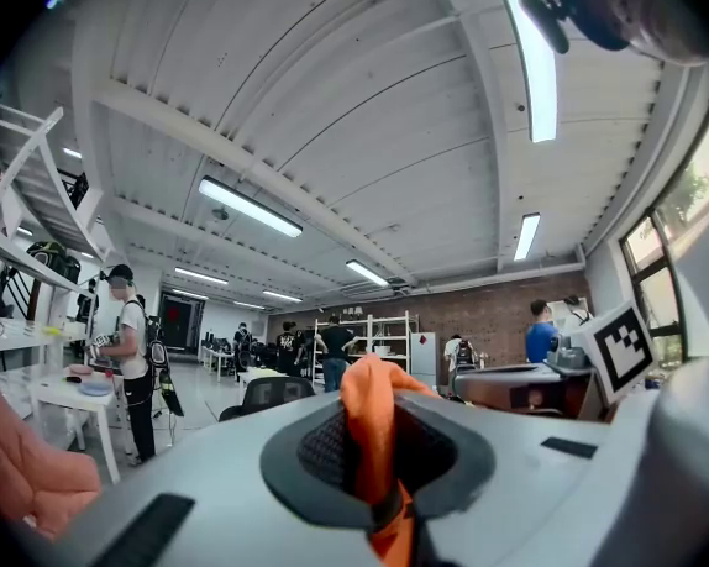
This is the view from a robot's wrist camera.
Estimate the camera's range to the surface at (x=277, y=258). (in metres)
Answer: 3.87 m
Estimate the camera's range to the surface at (x=490, y=315). (in metres)
Answer: 3.43 m
Estimate the camera's range to the surface at (x=346, y=241). (in metres)
Answer: 2.89 m
